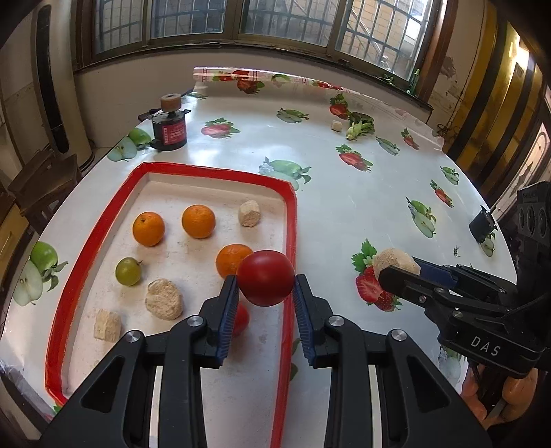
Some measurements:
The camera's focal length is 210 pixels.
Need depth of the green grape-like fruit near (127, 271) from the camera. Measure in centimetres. approximately 16.1 cm
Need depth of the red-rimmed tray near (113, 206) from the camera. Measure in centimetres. approximately 19.9 cm
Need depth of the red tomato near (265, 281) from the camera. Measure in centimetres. approximately 10.7 cm
